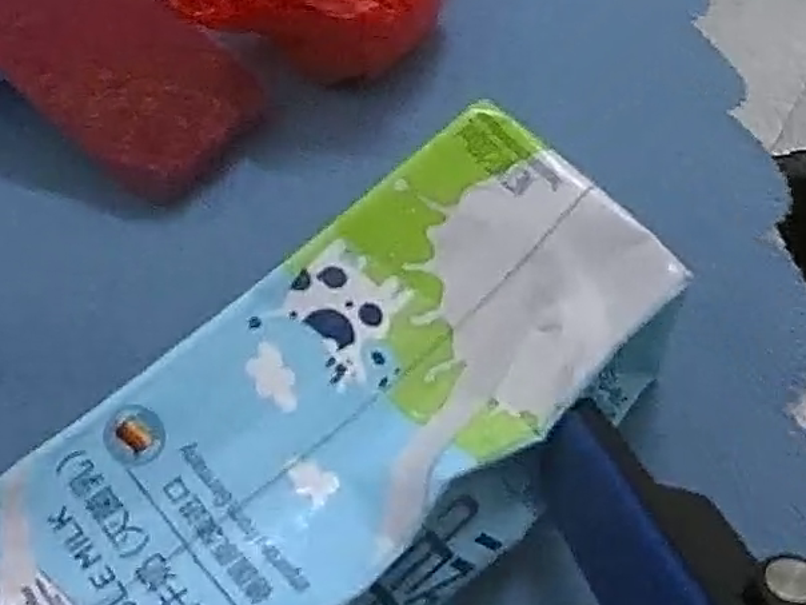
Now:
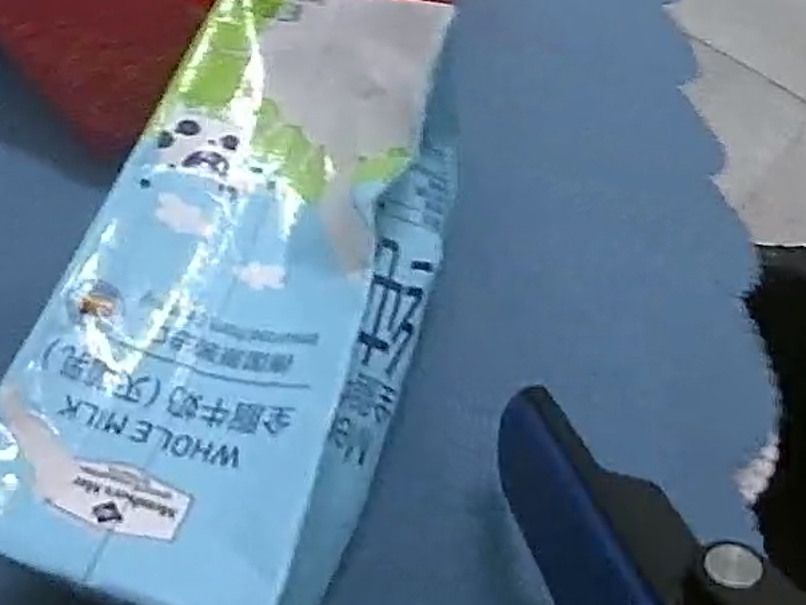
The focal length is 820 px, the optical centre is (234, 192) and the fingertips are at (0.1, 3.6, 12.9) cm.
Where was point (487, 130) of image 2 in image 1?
[502, 97]
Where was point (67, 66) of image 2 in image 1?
[88, 106]
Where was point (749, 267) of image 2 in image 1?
[781, 195]
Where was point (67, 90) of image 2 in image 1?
[92, 129]
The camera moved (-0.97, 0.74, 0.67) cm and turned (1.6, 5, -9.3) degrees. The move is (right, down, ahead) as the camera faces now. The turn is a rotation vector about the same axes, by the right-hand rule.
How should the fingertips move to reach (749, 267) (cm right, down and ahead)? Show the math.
In image 1: (781, 195)
Lens distortion: too large to triangulate
Depth by eye ≈ 15.6 cm
Right of the camera ≈ 11.5 cm
Down from the camera ≈ 1.7 cm
Offset = (right, down, depth) - fingertips = (11.5, 1.7, 15.6) - (0.1, 3.6, 12.9) = (11.4, -1.9, 2.7) cm
If I closed now, would that point be between the fingertips? no
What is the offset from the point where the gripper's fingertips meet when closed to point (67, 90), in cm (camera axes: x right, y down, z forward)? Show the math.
In image 1: (92, 129)
Lens distortion: small
Without the rotation = (92, 129) rotated by (-1.6, -5, 9.3) degrees = (28, 123)
Shift in x = 28 - 67 = -39 px
Pixels from centre = 28 - 234 = -206 px
Depth = (focal length * move right - pixels from centre * move ahead) / shift = (820 * (-0.97) - (-206) * 0.67) / (-39) = (-795.4 - (-138.02)) / (-39) = -657.38 / (-39) = 16.9 cm
Right of the camera = (x - centre x) * depth / focal length = (67 - 234) * 16.9 / 820 = -3.4 cm
Down from the camera = (y - centre y) * depth / focal length = (90 - 192) * 16.9 / 820 = -2.1 cm
Offset = (right, down, depth) - fingertips = (-3.4, -2.1, 16.9) - (0.1, 3.6, 12.9) = (-3.5, -5.7, 4.0) cm
If I closed now, would that point be between the fingertips? no
